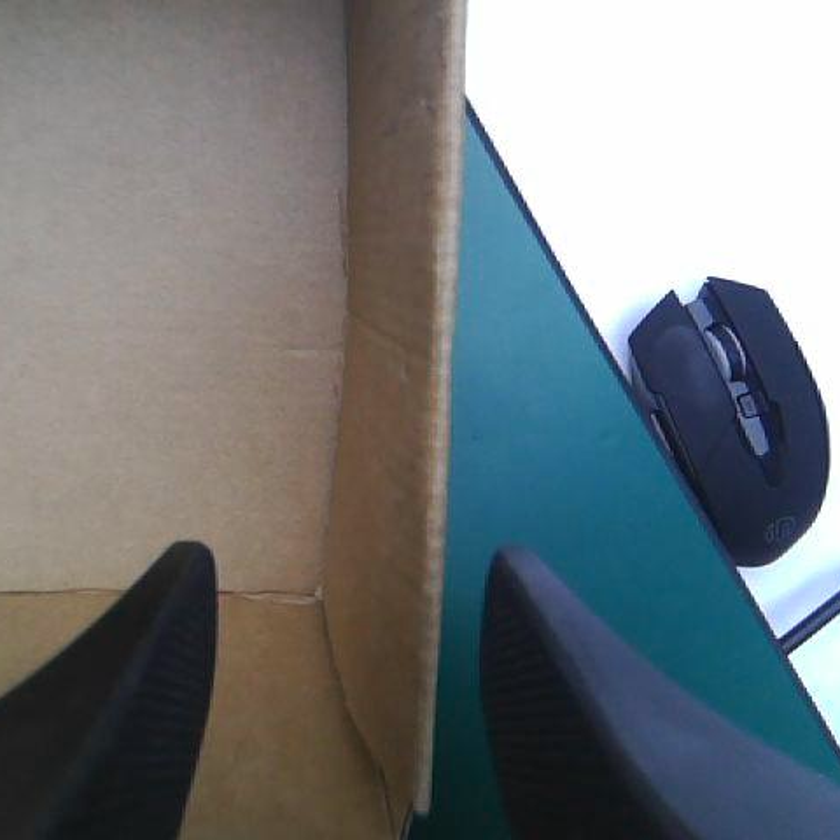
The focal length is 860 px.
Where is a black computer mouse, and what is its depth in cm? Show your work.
Location: (737, 422)
Edges: (678, 299), (807, 528)
Size in pixels = √((807 − 678)² + (528 − 299)²) = 263 px
Actual size ≈ 9.3 cm
Depth = focal length × actual size / size in pixels = 860 × 9.3 / 263 = 30.4 cm
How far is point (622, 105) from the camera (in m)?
0.295
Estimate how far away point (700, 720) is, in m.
0.078
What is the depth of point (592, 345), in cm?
22.6
